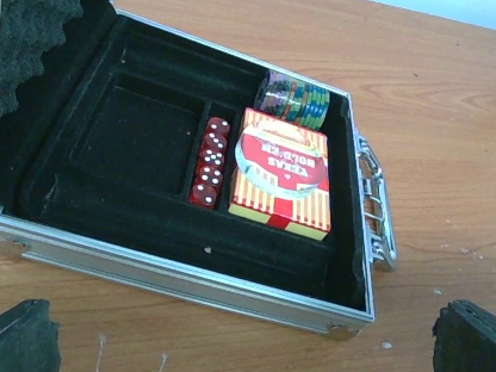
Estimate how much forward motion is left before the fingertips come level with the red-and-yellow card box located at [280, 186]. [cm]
I'd say 19.0 centimetres.
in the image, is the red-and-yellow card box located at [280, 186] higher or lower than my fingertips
In the image, the red-and-yellow card box located at [280, 186] appears higher than the fingertips.
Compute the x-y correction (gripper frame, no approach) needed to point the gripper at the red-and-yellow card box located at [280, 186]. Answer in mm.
You'd move 22 millimetres right and 67 millimetres down.
